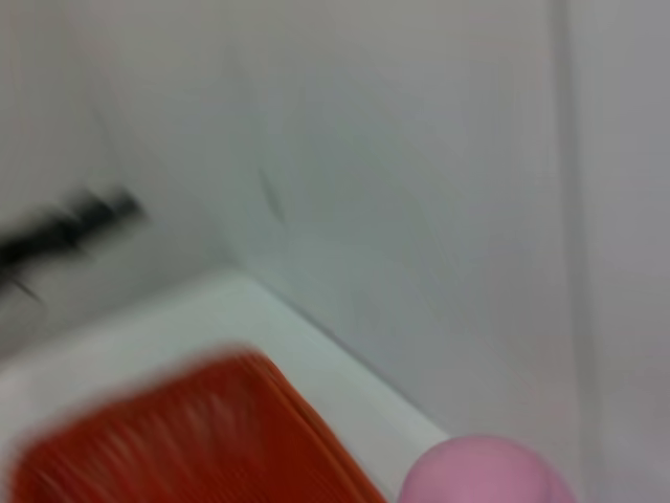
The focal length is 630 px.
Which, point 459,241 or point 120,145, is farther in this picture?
point 120,145

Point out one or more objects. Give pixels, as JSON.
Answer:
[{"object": "peach", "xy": [487, 473]}, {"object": "basket", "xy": [190, 434]}]

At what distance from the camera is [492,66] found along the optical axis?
365 millimetres

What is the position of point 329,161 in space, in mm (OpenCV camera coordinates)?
(-12, -84, 587)

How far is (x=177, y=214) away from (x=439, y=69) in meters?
0.750

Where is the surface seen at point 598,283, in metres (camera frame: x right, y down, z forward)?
(0.146, 0.017, 0.364)

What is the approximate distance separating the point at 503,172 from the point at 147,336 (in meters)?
0.701

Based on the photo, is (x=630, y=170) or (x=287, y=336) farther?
(x=287, y=336)

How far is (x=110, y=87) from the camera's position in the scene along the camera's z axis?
3.395ft

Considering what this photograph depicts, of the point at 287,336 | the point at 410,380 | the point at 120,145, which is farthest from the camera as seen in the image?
the point at 120,145

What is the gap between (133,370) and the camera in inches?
34.18

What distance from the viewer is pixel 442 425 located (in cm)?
61.6

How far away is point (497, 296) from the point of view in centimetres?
45.0

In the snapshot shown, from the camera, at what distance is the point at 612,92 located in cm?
30.6

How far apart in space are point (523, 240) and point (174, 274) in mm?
896

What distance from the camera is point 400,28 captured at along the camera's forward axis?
0.423m

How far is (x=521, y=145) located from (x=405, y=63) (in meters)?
0.109

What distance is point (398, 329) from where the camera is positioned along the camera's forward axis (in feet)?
1.991
